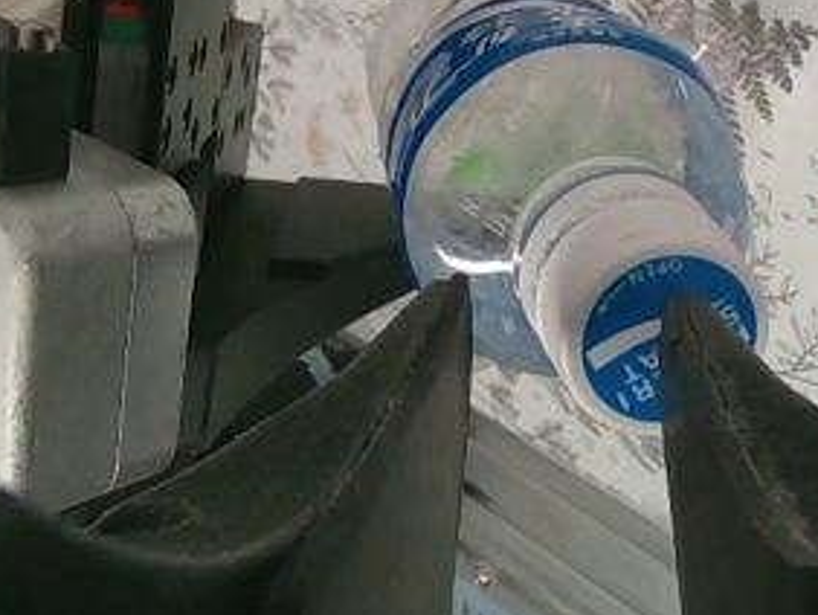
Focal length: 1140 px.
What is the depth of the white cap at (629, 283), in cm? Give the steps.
True size ≈ 3.0 cm
Edge pixels: (547, 352), (710, 217)
Apparent size = √((710 − 547)² + (352 − 217)²) = 212 px
Depth = focal length × true size / apparent size = 1140 × 3.0 / 212 = 16.1 cm
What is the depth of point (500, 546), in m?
0.493
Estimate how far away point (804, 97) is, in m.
0.332
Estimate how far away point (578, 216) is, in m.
0.166
